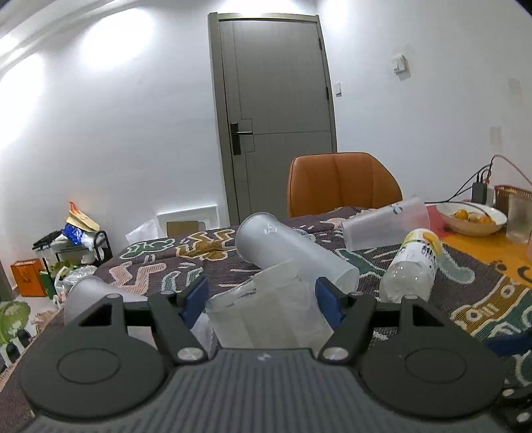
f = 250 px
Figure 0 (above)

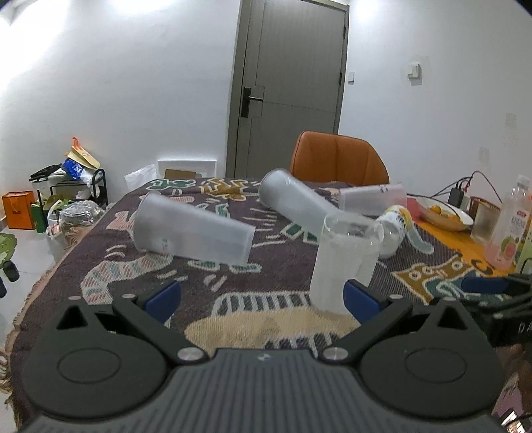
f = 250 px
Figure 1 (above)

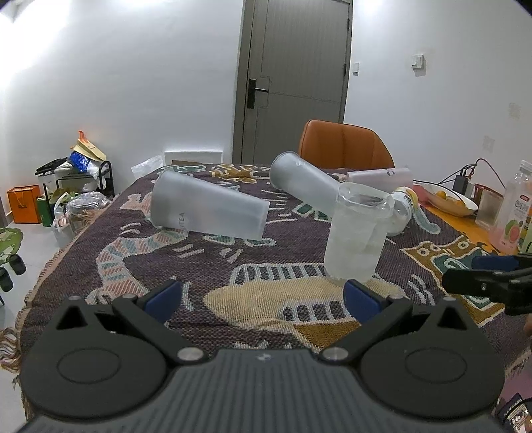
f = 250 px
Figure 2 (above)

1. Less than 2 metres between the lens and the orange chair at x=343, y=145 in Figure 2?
yep
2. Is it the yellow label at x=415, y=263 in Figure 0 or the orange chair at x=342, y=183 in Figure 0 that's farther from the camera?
orange chair
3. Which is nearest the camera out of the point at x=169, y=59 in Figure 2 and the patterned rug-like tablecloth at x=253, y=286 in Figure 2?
patterned rug-like tablecloth at x=253, y=286 in Figure 2
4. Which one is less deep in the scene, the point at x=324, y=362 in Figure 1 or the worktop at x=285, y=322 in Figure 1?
point at x=324, y=362 in Figure 1
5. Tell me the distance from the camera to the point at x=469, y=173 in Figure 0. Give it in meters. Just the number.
0.69
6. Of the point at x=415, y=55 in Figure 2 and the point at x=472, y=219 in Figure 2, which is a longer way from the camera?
point at x=415, y=55 in Figure 2
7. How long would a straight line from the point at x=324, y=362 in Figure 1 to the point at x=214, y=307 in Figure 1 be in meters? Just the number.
0.21
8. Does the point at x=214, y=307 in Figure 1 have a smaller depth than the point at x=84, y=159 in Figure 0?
yep
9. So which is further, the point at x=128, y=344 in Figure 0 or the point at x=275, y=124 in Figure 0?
point at x=275, y=124 in Figure 0
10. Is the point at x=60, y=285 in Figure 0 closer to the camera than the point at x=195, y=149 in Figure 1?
yep
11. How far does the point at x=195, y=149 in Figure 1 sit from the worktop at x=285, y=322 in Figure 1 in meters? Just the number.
1.70
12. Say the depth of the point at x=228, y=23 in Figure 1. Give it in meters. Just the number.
1.34
